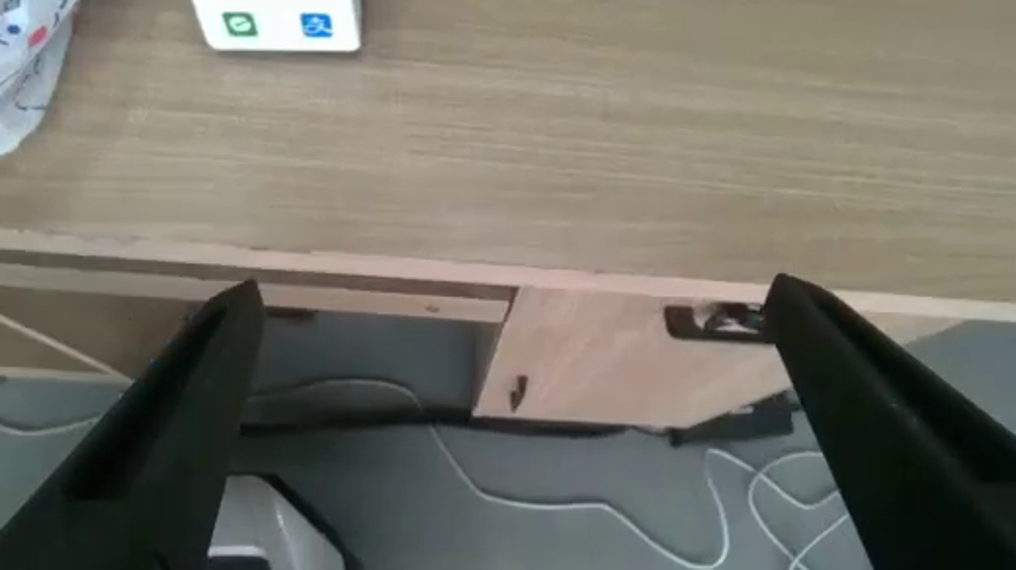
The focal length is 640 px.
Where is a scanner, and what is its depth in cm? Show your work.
Pixel: (278, 14)
Edges: (198, 18), (360, 18)
Size in the image = 360 - 198 = 162 px
True size ≈ 9.6 cm
Distance = focal length * true size / size in the image = 640 * 9.6 / 162 = 37.9 cm
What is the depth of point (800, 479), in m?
1.084
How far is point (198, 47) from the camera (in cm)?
39.7
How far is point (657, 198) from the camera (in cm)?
38.6
